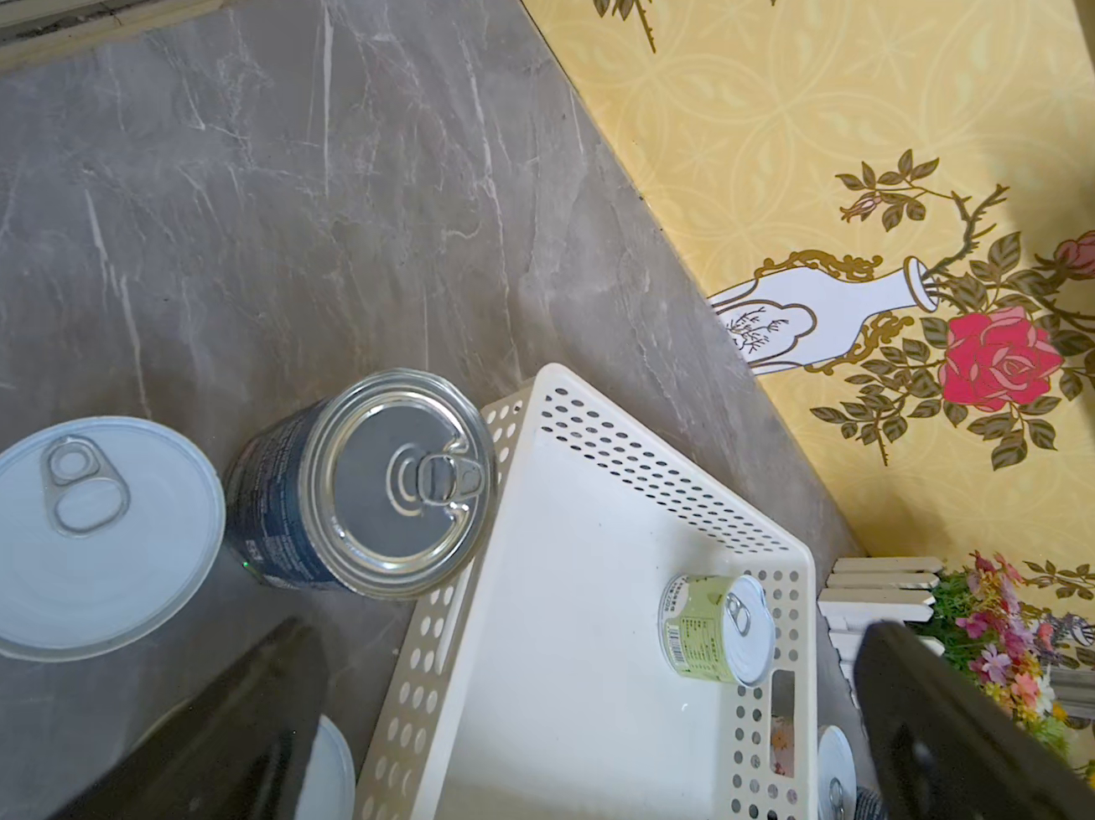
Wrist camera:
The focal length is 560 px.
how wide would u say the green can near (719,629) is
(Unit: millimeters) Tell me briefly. 97 mm, roughly.
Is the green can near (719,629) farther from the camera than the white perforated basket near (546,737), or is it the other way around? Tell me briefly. The green can is the more distant one.
